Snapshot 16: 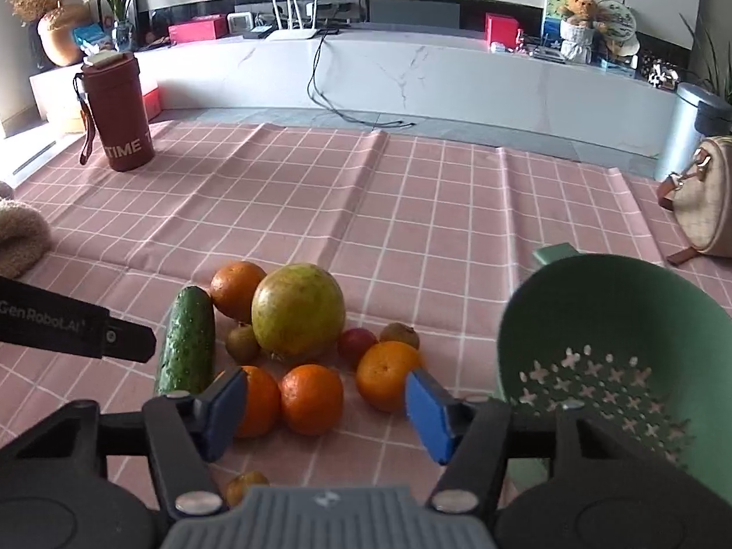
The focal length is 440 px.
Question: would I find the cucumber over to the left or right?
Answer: left

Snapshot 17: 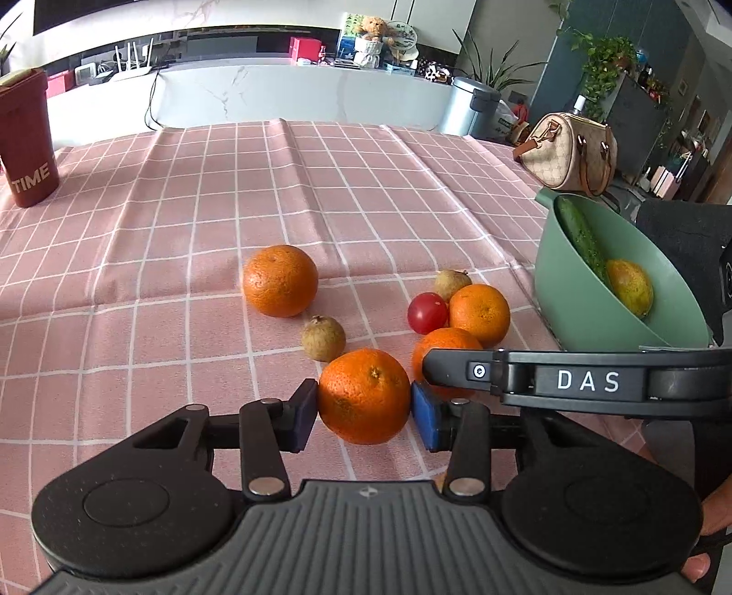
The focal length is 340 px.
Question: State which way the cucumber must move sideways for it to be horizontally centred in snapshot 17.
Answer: left

